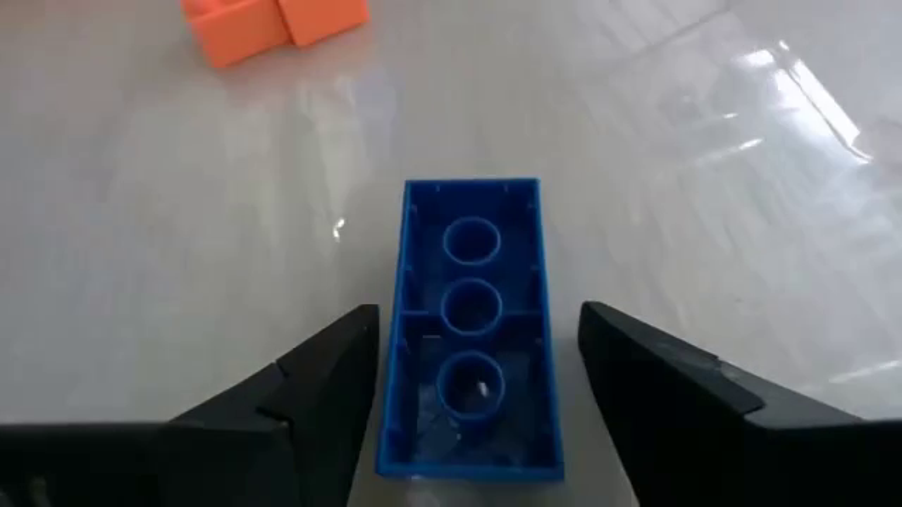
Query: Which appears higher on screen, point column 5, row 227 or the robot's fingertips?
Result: point column 5, row 227
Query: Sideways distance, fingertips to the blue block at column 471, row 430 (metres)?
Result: 0.006 to the left
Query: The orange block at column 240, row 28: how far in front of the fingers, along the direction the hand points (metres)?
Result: 0.092
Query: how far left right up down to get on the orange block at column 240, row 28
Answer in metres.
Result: 0.088 to the left, 0.073 up
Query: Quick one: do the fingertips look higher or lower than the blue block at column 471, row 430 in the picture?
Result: higher
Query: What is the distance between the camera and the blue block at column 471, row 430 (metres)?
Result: 0.091
